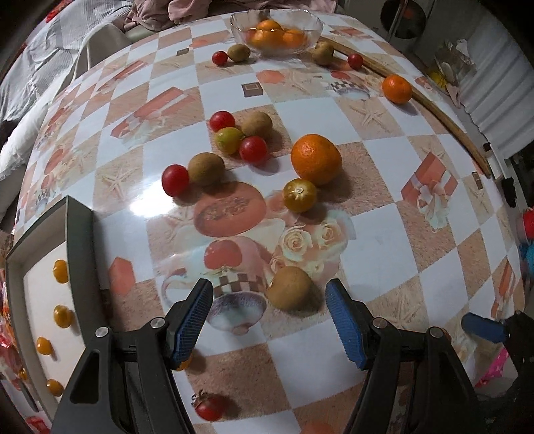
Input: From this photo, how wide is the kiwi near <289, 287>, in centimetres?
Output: About 2.3 centimetres, judging by the image.
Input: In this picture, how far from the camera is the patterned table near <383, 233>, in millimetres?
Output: Estimated at 144 millimetres.
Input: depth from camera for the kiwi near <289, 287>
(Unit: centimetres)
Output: Roughly 11.2 centimetres.
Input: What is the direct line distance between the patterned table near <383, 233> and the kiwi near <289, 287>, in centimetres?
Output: Looks like 8.9 centimetres.
